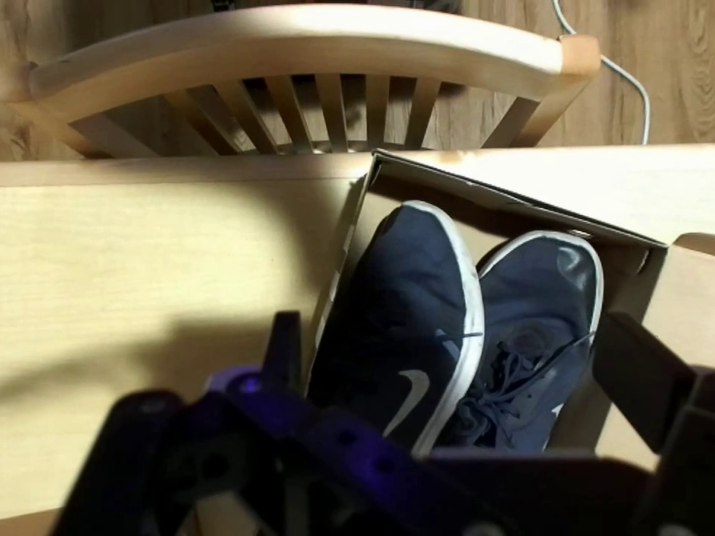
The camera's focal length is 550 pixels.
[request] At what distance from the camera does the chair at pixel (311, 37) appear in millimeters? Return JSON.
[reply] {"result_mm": 410}
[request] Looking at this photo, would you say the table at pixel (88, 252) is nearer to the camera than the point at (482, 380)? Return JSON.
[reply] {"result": false}
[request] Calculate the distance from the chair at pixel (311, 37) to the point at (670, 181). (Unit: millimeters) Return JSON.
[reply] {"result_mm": 352}
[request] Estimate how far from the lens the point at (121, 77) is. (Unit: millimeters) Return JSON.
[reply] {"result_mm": 426}
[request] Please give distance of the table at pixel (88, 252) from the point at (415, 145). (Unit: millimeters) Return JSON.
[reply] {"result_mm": 379}
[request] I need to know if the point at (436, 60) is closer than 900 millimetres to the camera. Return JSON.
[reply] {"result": true}
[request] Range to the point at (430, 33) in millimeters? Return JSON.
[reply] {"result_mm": 406}
